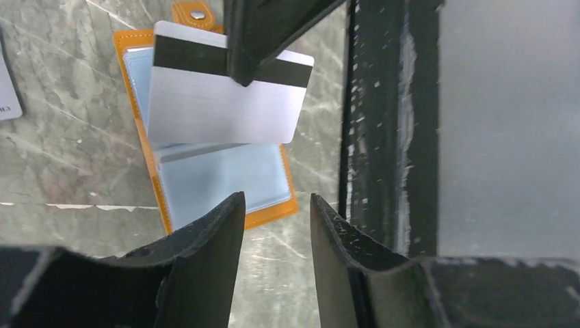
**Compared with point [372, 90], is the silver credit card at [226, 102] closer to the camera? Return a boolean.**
True

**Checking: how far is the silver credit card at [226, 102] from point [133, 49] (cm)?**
10.2 cm

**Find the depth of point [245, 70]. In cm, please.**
14.1 cm

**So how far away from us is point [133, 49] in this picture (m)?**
0.198 m

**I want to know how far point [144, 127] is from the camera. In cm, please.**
20.2 cm

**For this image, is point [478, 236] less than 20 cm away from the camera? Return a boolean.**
False

